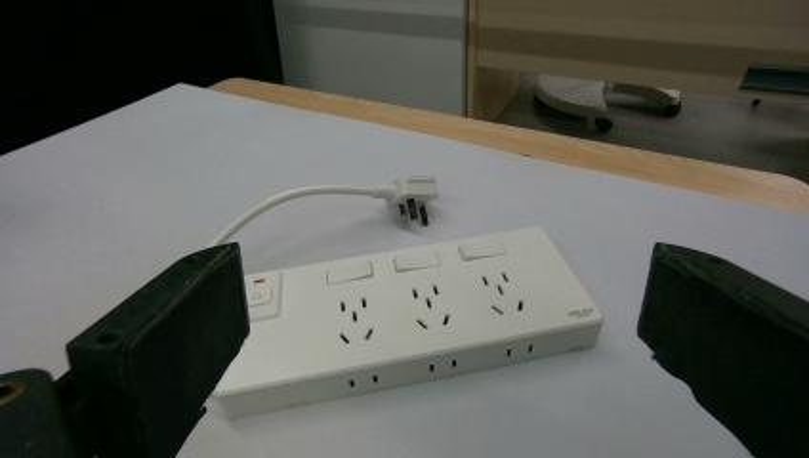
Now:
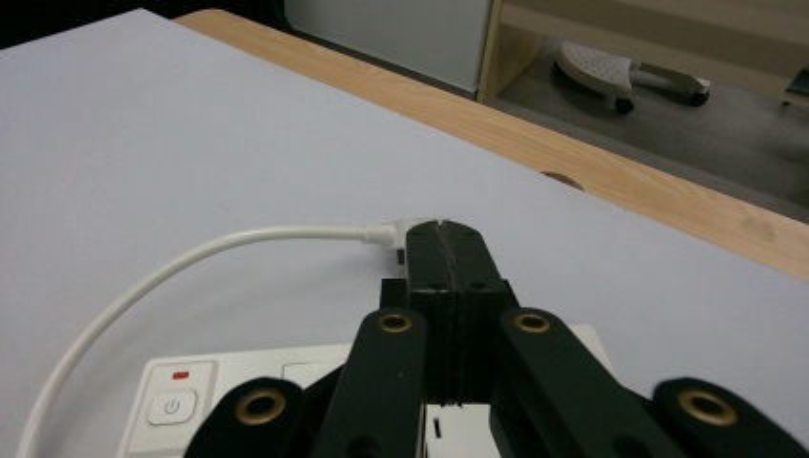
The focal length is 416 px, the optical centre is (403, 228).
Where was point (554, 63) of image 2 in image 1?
[533, 97]
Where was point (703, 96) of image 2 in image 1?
[675, 107]
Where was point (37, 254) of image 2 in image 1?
[138, 243]
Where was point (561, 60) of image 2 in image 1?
[539, 92]
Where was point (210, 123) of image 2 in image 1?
[247, 150]
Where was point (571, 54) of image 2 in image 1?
[547, 86]
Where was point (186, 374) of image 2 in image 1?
[262, 280]
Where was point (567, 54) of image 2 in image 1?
[544, 87]
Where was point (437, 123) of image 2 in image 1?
[423, 132]
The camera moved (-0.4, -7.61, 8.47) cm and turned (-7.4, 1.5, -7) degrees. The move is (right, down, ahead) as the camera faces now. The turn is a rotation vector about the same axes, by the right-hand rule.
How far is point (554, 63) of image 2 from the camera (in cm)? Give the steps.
Match in image 1: (533, 97)
Lens distortion: small
Without the rotation = (533, 97) rotated by (7.4, -1.5, 7) degrees = (546, 54)
Disparity in y = 54 − 63 = -9 px, too small to triangulate
Estimated depth ≈ 187.0 cm
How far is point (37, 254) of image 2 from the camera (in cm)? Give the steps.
Match in image 1: (138, 243)
Lens distortion: small
Without the rotation = (138, 243) rotated by (7.4, -1.5, 7) degrees = (123, 155)
Disparity in y = 155 − 254 = -99 px
Pixels from centre = 155 − 228 = -73 px
Depth = (focal length × move down − pixels from centre × move ahead) / disparity = (416 × (-7.61) − (-73) × 8.47) / (-99) = (-3165.76 − (-618.31)) / (-99) = -2547.45 / (-99) = 25.7 cm
